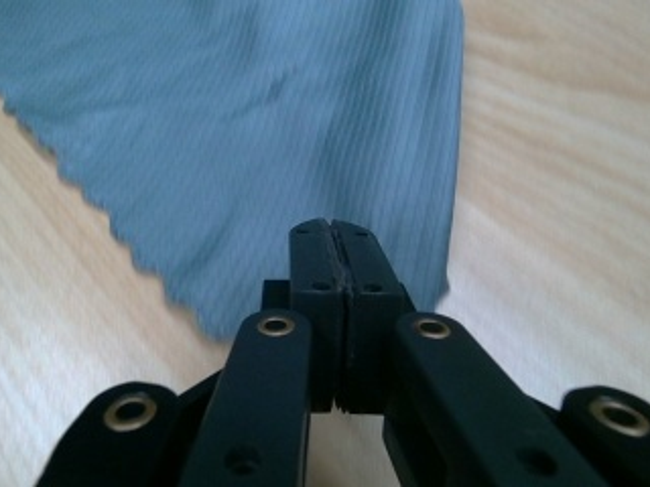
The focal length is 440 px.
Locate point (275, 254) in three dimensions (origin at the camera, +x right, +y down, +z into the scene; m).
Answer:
(-0.012, 0.003, 0.105)

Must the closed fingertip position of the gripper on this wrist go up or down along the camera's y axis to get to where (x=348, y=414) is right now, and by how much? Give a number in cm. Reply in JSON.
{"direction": "down", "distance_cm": 2.8}

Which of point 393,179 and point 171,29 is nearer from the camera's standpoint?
point 393,179

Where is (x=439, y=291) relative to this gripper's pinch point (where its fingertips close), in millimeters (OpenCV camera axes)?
(28, 5, -1)

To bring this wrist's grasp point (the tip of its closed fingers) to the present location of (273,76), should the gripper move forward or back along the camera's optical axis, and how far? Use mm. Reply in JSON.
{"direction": "forward", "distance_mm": 32}

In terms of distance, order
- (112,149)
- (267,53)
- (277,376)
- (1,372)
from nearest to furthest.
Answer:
(277,376) → (1,372) → (112,149) → (267,53)

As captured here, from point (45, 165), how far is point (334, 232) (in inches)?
3.70

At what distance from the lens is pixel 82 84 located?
0.14 metres

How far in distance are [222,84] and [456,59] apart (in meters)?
0.08

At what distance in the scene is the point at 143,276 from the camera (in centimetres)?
11.3

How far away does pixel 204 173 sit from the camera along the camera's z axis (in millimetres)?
119

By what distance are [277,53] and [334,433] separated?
124mm

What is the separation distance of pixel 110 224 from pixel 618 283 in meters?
0.14

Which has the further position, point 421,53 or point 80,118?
point 421,53

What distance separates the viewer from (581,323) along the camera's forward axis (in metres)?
0.12

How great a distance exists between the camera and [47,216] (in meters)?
0.12

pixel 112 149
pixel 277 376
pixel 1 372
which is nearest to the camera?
pixel 277 376

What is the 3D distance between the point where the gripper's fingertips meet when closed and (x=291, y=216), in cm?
1.6

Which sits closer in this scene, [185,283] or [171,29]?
[185,283]

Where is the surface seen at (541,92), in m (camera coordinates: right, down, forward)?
(0.073, -0.051, 0.155)

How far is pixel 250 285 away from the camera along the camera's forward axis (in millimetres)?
98

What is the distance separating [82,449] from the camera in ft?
0.16

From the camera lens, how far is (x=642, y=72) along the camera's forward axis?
6.40 inches

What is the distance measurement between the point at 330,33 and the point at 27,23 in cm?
11.6

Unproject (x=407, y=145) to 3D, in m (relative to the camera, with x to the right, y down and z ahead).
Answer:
(0.023, -0.028, 0.126)

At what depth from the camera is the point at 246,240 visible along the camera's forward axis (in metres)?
0.11

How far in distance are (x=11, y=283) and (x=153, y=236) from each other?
0.04m
